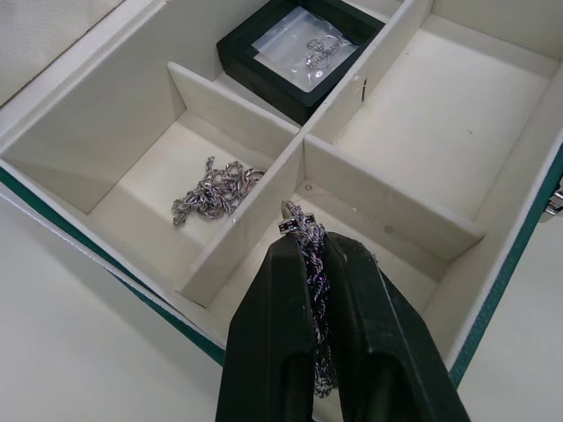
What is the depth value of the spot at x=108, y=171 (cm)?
17.0 cm

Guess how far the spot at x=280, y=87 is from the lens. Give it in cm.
17.5 cm

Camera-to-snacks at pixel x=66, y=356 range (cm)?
not found

